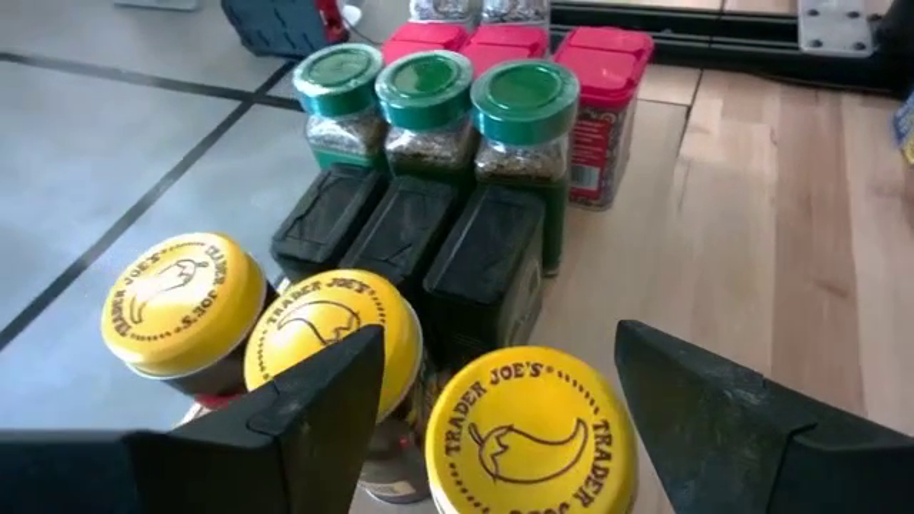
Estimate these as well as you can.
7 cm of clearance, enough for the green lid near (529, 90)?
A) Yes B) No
A)

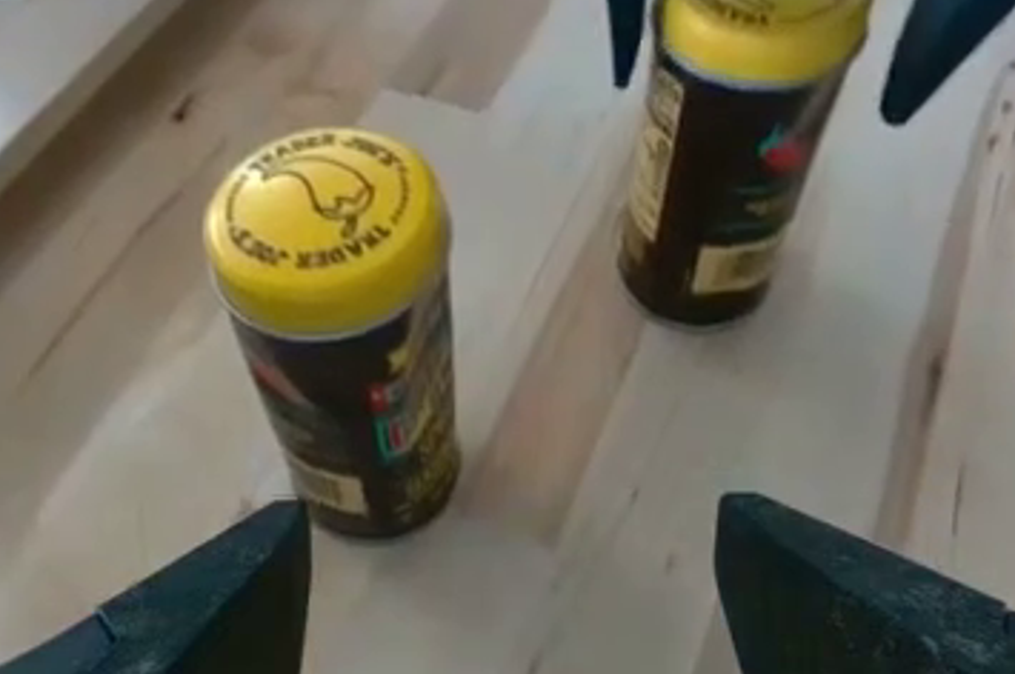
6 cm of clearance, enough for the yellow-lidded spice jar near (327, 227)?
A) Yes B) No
A)

